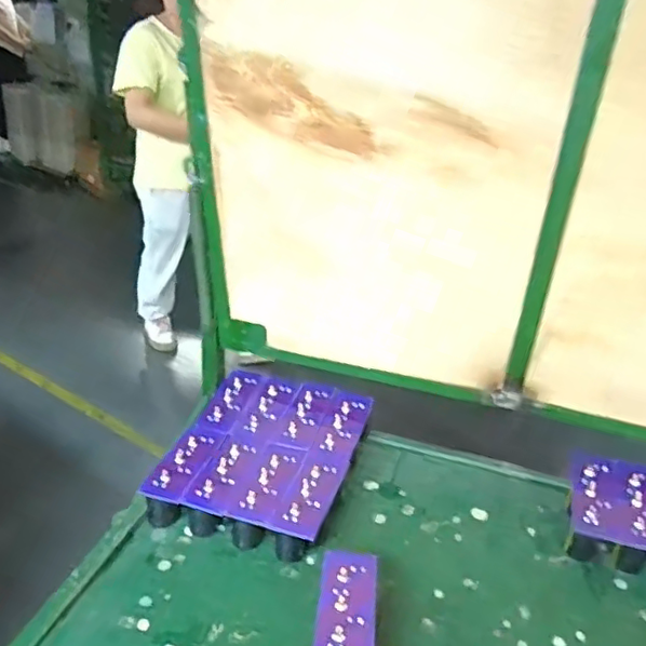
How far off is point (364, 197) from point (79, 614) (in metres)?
0.568

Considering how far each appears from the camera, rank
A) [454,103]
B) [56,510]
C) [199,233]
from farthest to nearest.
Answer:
[56,510], [199,233], [454,103]

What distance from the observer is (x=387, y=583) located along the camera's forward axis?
705 millimetres

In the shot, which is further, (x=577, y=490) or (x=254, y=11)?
(x=577, y=490)

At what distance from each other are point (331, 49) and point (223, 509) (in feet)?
1.680

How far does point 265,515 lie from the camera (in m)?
0.716

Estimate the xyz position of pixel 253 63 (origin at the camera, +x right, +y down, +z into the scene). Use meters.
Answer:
(-0.074, -0.278, 0.690)

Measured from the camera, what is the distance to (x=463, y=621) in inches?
26.12

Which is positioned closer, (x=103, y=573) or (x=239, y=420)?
(x=103, y=573)

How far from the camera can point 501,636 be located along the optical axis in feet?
2.130

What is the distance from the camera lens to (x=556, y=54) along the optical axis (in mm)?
593

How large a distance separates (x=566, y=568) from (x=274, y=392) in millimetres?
445

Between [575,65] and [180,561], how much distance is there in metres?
0.658

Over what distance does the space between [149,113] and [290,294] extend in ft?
4.543

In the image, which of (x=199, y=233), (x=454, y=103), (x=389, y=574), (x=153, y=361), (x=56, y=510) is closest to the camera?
(x=454, y=103)

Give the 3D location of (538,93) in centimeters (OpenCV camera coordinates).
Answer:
(20.7, -22.1, 61.6)

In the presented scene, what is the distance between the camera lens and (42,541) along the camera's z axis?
6.533ft

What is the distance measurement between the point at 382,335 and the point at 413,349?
0.155 feet

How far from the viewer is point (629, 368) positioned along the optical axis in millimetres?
754

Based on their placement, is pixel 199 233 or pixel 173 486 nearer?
pixel 173 486

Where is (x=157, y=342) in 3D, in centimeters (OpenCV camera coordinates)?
(-70.2, 8.5, 270.9)

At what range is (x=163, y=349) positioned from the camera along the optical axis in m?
2.698

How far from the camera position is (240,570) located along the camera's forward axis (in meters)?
0.713
